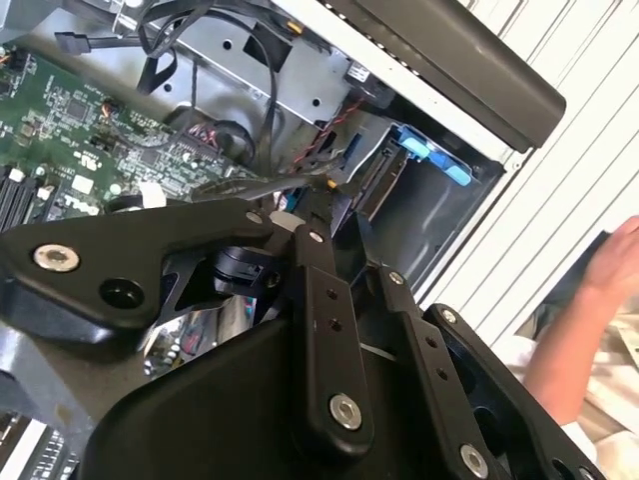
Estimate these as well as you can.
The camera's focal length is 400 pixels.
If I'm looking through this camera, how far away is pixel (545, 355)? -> roughly 60.5 centimeters
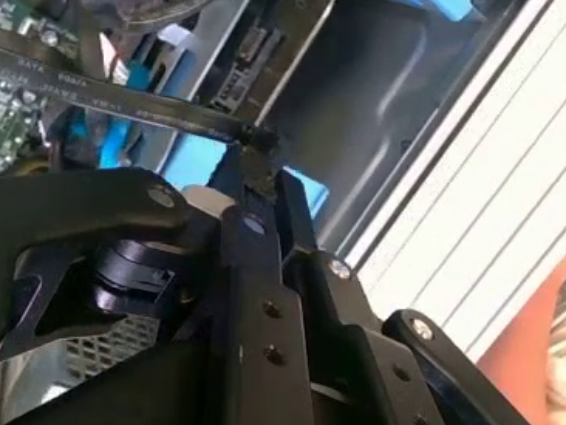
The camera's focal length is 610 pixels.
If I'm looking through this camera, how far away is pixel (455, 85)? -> roughly 19.7 centimeters
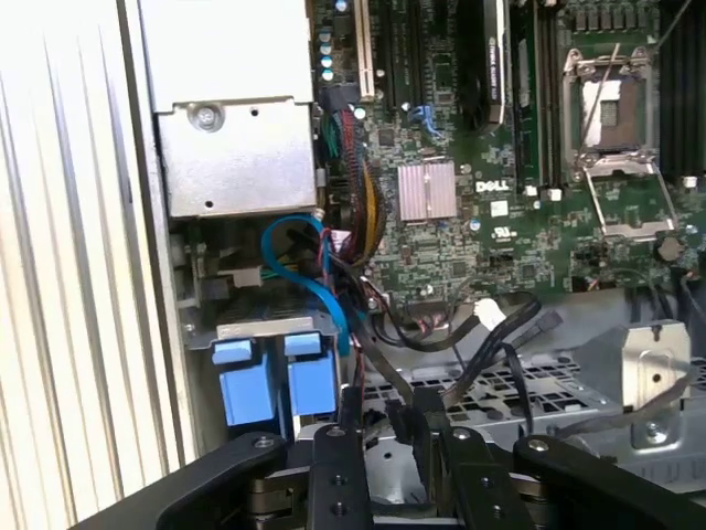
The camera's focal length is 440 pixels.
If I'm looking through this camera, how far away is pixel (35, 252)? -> roughly 33.7 centimeters
